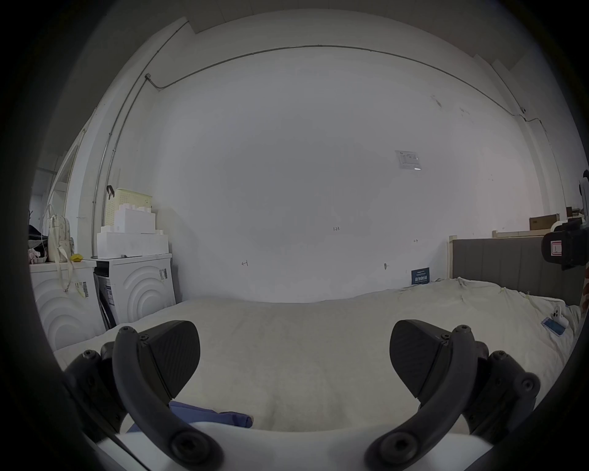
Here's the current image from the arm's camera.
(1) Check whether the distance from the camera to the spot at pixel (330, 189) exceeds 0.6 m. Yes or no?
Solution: yes
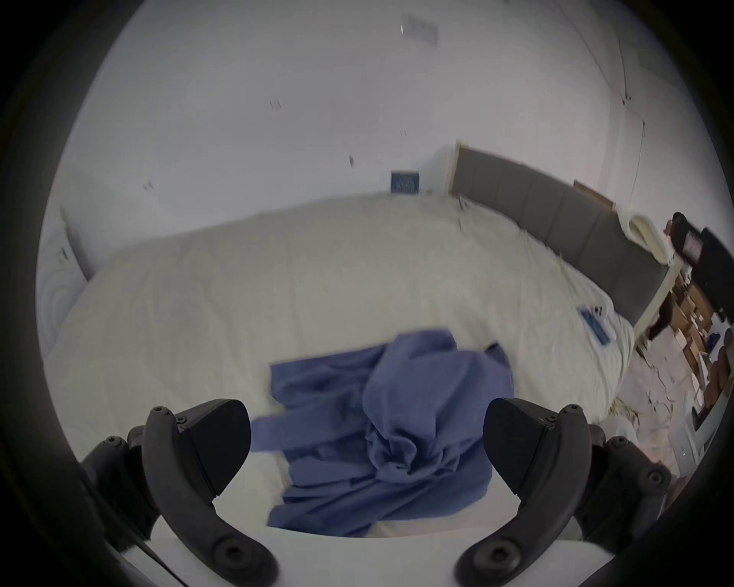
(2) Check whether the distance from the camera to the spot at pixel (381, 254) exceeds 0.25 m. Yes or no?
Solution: yes
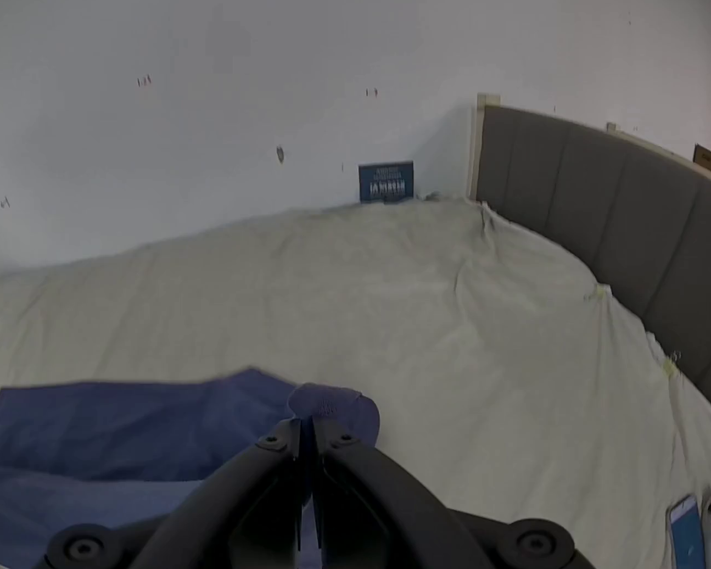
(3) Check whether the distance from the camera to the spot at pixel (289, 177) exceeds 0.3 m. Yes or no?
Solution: yes
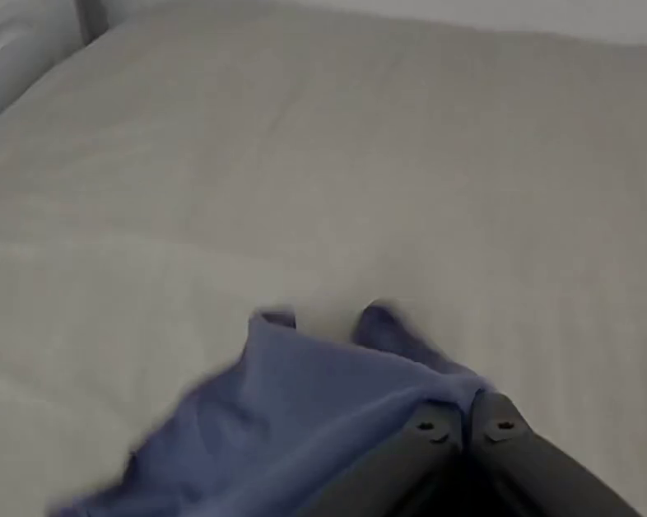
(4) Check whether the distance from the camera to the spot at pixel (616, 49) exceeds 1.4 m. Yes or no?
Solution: no
